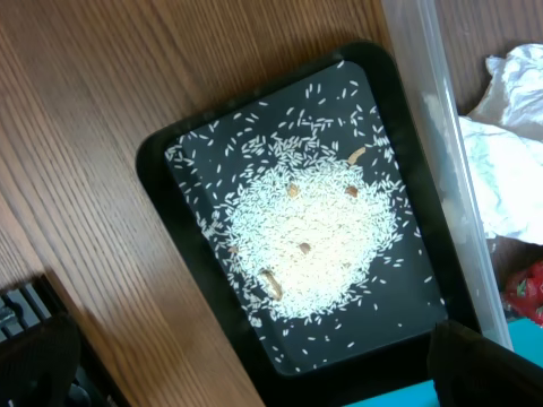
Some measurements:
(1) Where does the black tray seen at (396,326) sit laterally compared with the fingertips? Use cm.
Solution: right by 12.8 centimeters
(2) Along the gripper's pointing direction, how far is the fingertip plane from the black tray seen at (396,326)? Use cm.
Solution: 18.0 centimeters
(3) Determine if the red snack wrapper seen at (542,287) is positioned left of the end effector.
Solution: no
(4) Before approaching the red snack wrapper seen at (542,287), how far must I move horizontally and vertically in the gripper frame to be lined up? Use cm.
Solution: right by 21.4 centimeters; down by 10.2 centimeters
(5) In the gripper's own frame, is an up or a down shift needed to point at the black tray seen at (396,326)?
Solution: down
